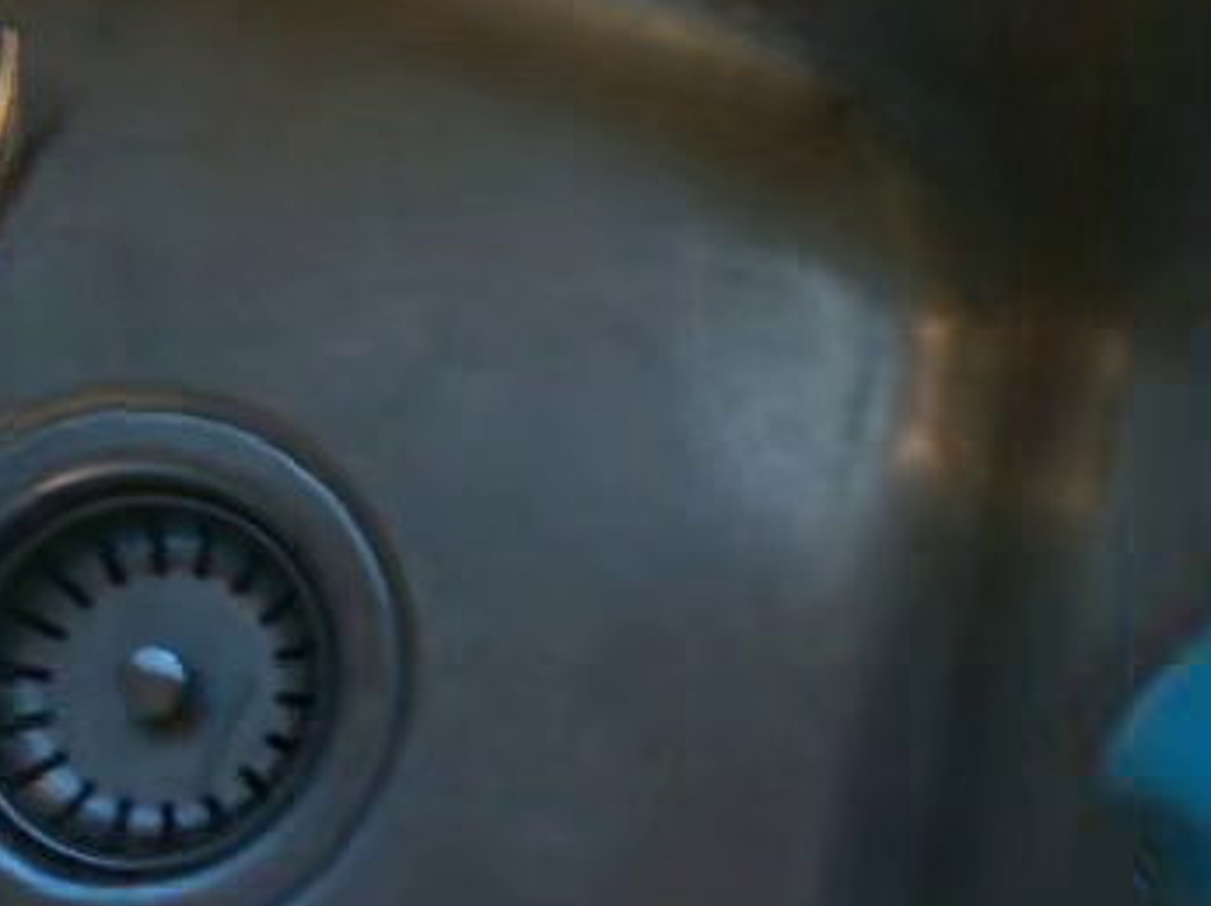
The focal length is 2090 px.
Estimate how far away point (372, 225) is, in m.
0.46
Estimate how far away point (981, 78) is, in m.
0.43
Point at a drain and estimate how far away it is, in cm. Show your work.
Position in the image: (145, 638)
Edge pixels: (118, 876), (163, 494)
Size in pixels = √((163 − 118)² + (876 − 494)²) = 385 px
True size ≈ 8.0 cm
Depth = focal length × true size / size in pixels = 2090 × 8.0 / 385 = 43.4 cm
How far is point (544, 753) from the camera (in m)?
0.44
